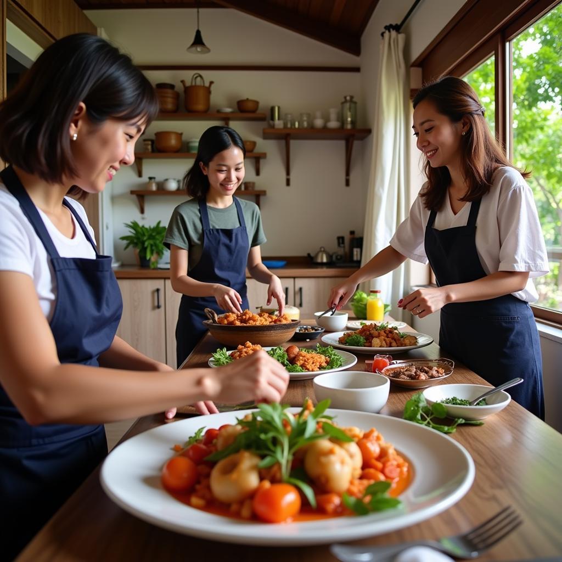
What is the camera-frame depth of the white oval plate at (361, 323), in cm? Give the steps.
Opposite edges: (346, 325), (407, 324)
Real size across the view ~ 24.4 cm
Size in pixels = sqrt((407 - 346)**2 + (325 - 324)**2) = 61 px
Focal length ~ 550 px
Depth = focal length * real size / size in pixels = 550 * 24.4 / 61 = 220.0 cm
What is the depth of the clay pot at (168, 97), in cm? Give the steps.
Opposite edges: (167, 83), (167, 113)
Real size across the view ~ 26.5 cm
Size in pixels = 113 - 83 = 30 px
Depth = focal length * real size / size in pixels = 550 * 26.5 / 30 = 485.8 cm
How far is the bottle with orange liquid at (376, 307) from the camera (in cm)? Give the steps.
Opposite edges: (375, 290), (375, 321)
Real size across the view ~ 14.3 cm
Size in pixels = 321 - 290 = 31 px
Depth = focal length * real size / size in pixels = 550 * 14.3 / 31 = 253.7 cm
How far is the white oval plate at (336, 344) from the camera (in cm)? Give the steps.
Opposite edges: (320, 340), (429, 345)
Real size across the view ~ 34.7 cm
Size in pixels = sqrt((429 - 320)**2 + (345 - 340)**2) = 109 px
Depth = focal length * real size / size in pixels = 550 * 34.7 / 109 = 175.1 cm
